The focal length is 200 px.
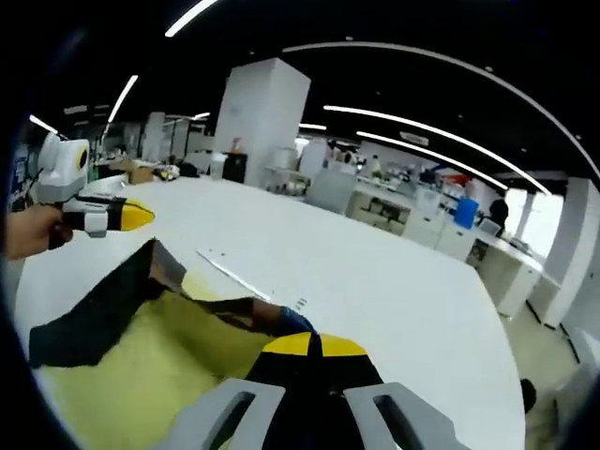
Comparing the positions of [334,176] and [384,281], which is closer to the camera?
[384,281]

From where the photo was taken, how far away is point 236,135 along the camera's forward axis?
245.9cm

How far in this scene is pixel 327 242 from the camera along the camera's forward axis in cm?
60.1

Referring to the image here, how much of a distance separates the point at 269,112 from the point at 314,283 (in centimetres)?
288.0

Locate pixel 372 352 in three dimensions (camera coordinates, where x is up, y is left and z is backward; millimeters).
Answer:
(-165, -92, -252)

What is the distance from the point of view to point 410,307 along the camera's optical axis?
375 millimetres

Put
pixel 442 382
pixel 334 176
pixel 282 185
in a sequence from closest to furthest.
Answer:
pixel 442 382 < pixel 334 176 < pixel 282 185

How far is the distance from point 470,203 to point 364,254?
1994 mm

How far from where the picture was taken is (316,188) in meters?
1.786

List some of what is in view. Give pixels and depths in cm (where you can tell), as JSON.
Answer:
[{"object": "white pillar", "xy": [258, 122], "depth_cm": 231.8}, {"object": "garment", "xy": [141, 347]}, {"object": "strip", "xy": [230, 274], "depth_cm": 33.9}]

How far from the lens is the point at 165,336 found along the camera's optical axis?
0.563ft

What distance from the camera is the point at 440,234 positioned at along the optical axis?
69.09 inches

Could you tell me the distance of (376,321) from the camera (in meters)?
0.320

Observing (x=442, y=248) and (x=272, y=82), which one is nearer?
(x=442, y=248)

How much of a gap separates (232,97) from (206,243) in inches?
122.61

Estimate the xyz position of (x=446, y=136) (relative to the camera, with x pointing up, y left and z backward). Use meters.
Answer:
(2.360, -3.075, -3.251)

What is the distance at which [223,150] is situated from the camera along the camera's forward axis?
258.8cm

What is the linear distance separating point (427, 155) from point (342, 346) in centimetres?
636.5
